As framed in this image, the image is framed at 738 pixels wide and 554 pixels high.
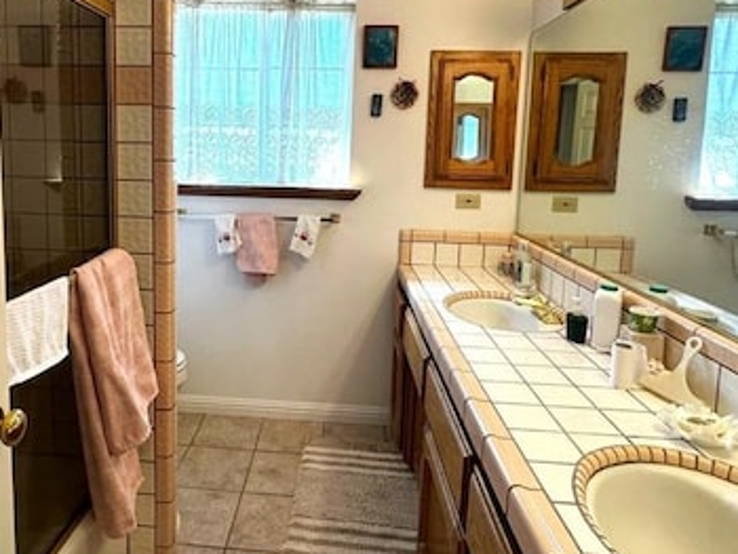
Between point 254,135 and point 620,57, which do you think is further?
point 254,135

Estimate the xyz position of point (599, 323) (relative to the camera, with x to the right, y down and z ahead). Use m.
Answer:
(0.59, 0.10, 1.58)

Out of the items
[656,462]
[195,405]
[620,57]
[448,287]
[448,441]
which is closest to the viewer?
[656,462]

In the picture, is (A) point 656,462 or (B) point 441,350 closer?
(A) point 656,462

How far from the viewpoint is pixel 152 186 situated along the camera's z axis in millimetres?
1474

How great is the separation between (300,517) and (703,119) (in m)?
1.79

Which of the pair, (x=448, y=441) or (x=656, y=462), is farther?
(x=448, y=441)

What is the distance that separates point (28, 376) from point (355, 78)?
1.83 metres

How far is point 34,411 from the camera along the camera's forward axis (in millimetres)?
1308

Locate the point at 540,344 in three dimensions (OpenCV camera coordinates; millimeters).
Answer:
(442, 165, 1597)

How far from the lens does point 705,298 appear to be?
1447 mm

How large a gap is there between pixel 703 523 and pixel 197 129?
218cm

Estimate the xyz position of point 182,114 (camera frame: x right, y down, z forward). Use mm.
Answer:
(-872, -755, 2356)

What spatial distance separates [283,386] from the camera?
9.02ft

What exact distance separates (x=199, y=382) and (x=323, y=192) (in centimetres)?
114

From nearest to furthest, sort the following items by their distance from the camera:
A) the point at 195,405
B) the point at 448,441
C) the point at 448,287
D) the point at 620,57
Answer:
the point at 448,441, the point at 620,57, the point at 448,287, the point at 195,405

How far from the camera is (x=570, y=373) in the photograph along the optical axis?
1.40m

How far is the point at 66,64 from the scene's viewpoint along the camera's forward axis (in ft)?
4.14

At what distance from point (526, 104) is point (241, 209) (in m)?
1.35

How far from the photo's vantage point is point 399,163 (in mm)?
2483

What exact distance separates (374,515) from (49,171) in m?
1.65

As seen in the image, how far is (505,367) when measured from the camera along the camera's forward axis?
54.9 inches

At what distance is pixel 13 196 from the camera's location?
1.15 metres
